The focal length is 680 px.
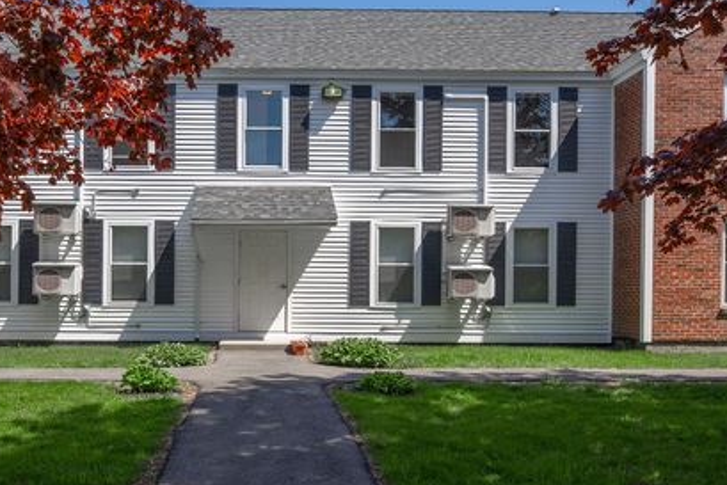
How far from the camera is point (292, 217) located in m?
12.8

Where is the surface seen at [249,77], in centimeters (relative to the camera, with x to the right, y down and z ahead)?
(-236, -341, 1383)

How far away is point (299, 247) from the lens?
1413cm

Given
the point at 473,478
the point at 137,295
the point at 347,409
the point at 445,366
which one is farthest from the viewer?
the point at 137,295

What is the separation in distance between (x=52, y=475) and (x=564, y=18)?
16.4 metres

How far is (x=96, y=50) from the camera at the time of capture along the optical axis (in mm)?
5187

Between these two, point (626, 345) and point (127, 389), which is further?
point (626, 345)

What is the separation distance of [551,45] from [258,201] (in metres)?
7.64

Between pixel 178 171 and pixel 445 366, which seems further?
pixel 178 171

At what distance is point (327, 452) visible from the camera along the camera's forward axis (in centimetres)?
621

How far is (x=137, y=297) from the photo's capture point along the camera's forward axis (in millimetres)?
13600

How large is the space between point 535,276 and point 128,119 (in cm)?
1114

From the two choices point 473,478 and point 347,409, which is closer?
point 473,478

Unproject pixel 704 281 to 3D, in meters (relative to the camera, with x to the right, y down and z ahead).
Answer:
(6.44, 0.73, 14.31)

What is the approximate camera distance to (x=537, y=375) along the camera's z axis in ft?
35.5

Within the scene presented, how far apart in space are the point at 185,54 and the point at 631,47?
11.9 ft

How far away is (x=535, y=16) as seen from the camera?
17969mm

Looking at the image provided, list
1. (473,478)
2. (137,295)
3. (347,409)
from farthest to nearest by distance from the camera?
(137,295) > (347,409) > (473,478)

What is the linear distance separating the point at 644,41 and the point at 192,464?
4.93 metres

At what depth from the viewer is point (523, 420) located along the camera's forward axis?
758cm

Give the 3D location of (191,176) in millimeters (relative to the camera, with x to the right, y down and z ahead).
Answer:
(-3578, -1363, 13761)

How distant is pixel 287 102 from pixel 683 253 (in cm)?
822

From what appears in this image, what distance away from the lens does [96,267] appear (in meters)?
13.4
